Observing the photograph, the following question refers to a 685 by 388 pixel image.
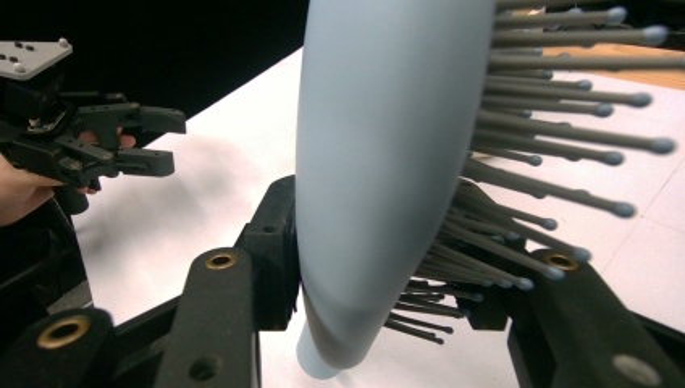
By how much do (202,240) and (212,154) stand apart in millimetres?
142

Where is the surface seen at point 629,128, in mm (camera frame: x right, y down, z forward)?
(240, -55, 291)

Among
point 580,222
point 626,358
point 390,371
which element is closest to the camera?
point 626,358

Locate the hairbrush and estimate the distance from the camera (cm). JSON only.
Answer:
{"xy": [388, 162], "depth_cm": 4.8}

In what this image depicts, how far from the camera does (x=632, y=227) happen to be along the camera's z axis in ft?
0.769

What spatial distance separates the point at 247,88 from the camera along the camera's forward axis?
546 millimetres

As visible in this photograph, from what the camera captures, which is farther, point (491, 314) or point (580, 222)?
point (580, 222)

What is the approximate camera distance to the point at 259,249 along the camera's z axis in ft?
0.251

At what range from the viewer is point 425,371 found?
0.211m

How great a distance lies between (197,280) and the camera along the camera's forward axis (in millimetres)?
66

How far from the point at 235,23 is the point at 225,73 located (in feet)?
0.496

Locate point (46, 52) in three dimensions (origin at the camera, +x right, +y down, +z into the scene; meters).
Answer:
(-0.235, -0.112, 0.278)

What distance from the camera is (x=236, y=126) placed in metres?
0.473

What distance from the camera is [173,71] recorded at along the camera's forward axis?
1.001 metres

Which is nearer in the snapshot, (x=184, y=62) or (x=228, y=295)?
(x=228, y=295)

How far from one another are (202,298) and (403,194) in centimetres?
3.9

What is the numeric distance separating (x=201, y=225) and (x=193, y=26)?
84.4cm

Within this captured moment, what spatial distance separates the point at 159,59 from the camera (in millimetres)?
957
